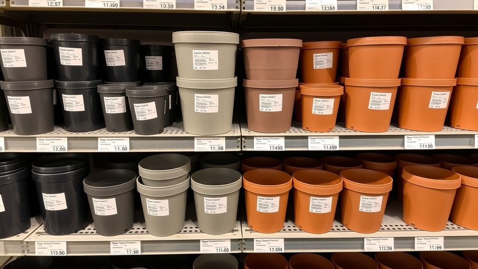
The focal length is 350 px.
Q: Could you tell me whether the orange plastic pot at column 428, row 196 would fit into a gap 110 mm wide? Yes or no?
A: no
Q: What does the price tag at column 114, row 144 measure lengthwise?
A: Probably 89 mm.
Q: Please tell me how long the white paper tag at column 50, row 248 is.
A: Estimated 92 mm.
Q: Report the depth value at the orange plastic pot at column 428, row 196.
A: Estimated at 1057 mm.
